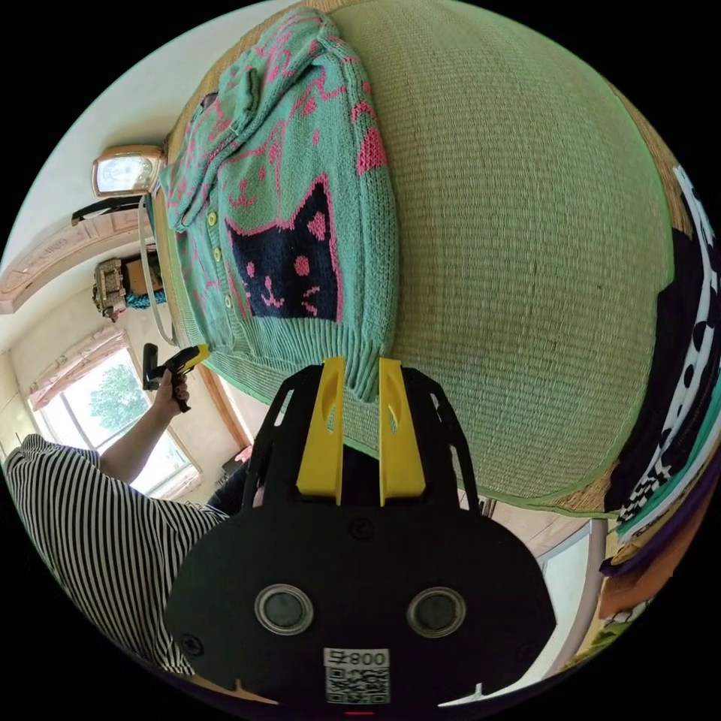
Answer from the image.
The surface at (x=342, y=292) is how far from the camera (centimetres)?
16.3
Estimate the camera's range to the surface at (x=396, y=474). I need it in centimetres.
6.4
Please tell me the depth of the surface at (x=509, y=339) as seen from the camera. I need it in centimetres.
11.9
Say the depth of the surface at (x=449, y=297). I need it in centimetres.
13.0
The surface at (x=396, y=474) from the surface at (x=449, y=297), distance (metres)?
0.115
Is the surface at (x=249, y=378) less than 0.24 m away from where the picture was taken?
no
